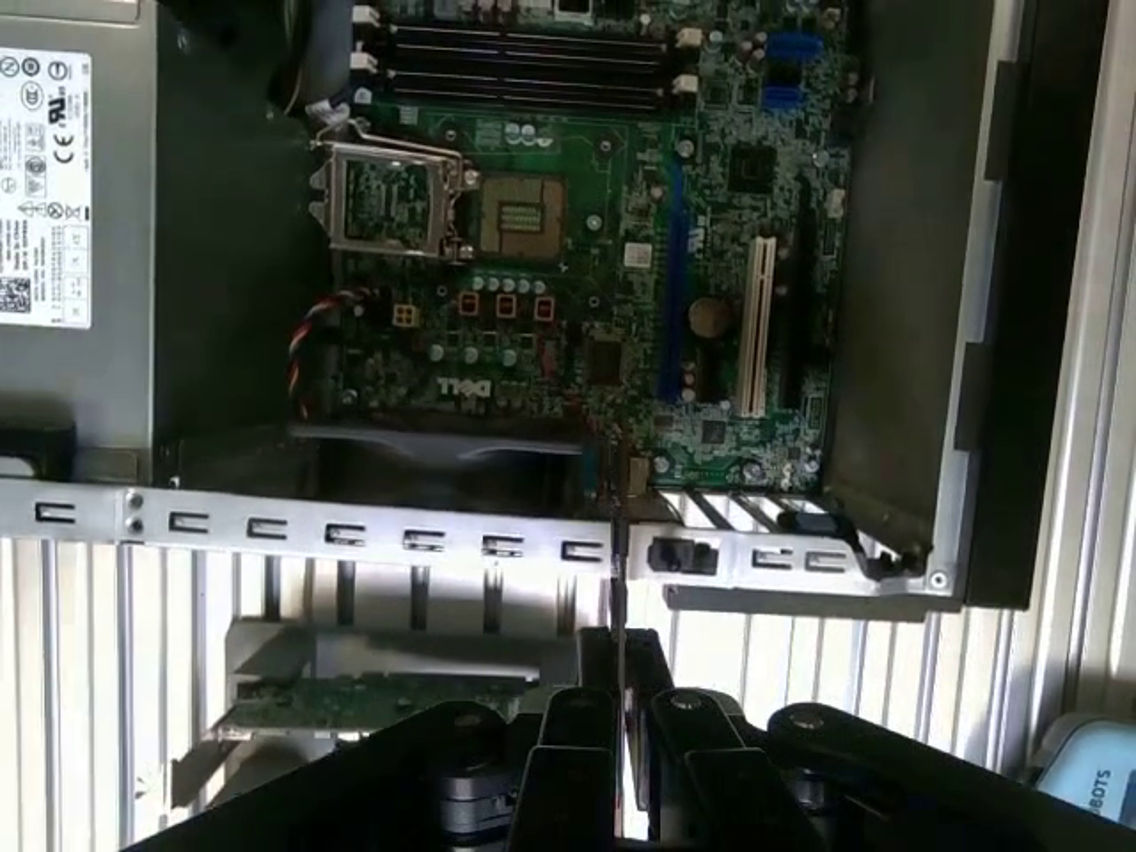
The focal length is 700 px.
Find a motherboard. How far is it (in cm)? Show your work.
Location: (590, 235)
Opposite edges: (332, 246), (842, 246)
Size in pixels = 842 - 332 = 510 px
Actual size ≈ 24.4 cm
Depth = focal length * actual size / size in pixels = 700 * 24.4 / 510 = 33.5 cm
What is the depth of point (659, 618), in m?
0.372
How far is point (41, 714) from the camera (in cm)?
37.5
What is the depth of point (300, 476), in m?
0.218
